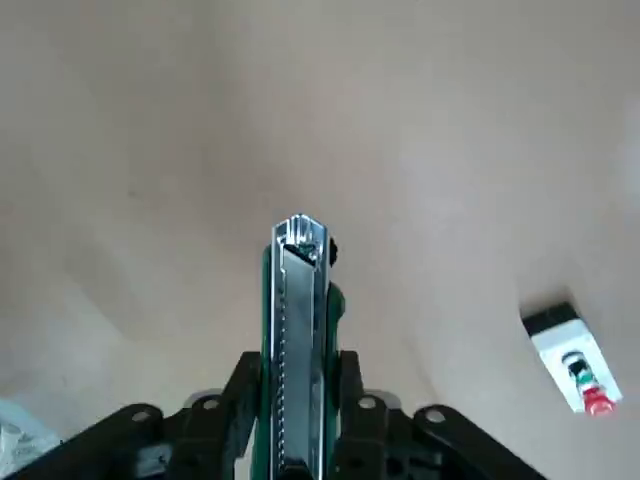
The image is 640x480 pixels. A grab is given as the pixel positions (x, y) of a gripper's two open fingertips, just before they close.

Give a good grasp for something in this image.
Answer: [[544, 376], [607, 354]]

